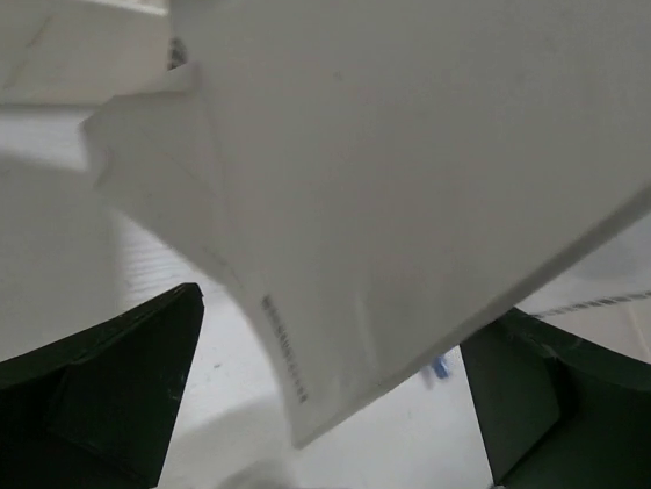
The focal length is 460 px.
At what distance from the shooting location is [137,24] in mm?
230

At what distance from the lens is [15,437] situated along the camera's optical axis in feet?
0.221

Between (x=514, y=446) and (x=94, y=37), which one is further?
(x=94, y=37)

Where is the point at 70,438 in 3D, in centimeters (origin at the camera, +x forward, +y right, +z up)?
(8.0, -4.4, -3.4)

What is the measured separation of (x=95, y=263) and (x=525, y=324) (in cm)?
22.9

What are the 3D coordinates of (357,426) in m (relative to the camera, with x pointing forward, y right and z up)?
(0.358, 0.026, -0.144)

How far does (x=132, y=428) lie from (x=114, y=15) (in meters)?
0.198

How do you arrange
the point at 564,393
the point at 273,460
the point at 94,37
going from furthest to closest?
the point at 273,460, the point at 94,37, the point at 564,393

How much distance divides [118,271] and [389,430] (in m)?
0.255

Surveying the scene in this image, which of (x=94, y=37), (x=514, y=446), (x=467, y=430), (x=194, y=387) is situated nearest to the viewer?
(x=514, y=446)

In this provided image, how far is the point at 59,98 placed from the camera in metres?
0.264

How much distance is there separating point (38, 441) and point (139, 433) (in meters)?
0.036

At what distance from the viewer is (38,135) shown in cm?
25.3

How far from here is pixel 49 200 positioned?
0.805 feet

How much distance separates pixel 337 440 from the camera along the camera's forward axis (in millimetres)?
337

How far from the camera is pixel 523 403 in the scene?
0.295 ft

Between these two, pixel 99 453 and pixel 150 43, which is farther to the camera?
pixel 150 43

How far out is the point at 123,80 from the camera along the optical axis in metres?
0.274

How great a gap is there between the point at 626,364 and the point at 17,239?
25.6 centimetres

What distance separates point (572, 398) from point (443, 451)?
40.6cm

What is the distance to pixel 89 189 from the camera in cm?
26.4

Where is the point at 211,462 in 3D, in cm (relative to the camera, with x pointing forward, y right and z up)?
(26.2, -6.5, -12.5)

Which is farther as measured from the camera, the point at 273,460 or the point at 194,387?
the point at 273,460
